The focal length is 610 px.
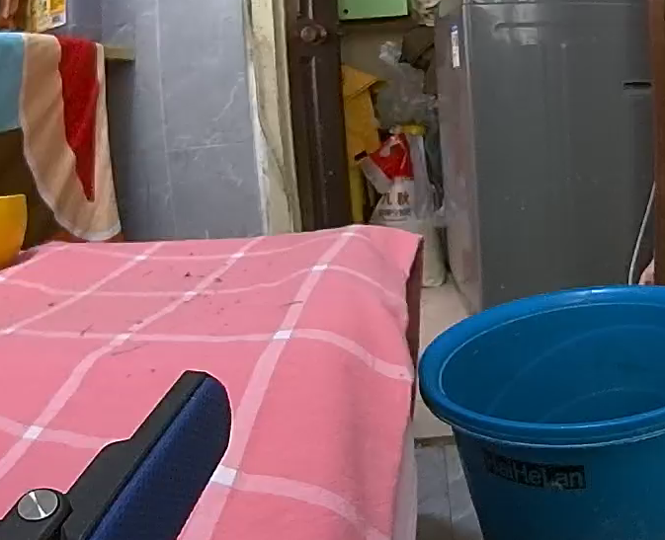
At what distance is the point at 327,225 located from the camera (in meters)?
1.805

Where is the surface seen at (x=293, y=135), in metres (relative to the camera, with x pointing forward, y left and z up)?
(0.996, 0.068, 0.220)

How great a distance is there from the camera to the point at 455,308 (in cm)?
167.0

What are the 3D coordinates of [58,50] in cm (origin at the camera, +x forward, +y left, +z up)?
(69.9, 37.1, 26.5)

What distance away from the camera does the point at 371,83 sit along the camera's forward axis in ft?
5.869

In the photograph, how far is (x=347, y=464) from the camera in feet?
0.841

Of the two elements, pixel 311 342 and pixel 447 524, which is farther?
pixel 447 524

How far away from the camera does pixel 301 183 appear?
1.053 metres

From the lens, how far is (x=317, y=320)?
0.335 meters

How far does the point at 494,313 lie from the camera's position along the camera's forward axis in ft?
1.827

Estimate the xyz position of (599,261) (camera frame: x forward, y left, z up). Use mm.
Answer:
(1311, -613, 13)

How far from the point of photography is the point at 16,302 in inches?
17.72

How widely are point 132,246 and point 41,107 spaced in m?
0.255

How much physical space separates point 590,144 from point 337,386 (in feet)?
3.782

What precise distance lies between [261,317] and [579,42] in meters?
1.130

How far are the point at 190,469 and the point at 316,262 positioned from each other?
13.33 inches

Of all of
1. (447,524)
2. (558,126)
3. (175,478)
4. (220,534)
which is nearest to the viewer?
(175,478)

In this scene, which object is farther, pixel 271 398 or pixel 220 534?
pixel 271 398

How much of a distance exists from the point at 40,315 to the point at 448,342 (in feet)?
1.103

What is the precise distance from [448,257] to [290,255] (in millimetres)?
1436

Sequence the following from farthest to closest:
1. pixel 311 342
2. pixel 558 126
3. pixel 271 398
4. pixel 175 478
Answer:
1. pixel 558 126
2. pixel 311 342
3. pixel 271 398
4. pixel 175 478

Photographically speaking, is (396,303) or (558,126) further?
(558,126)

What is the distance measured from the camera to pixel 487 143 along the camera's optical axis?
125.5cm
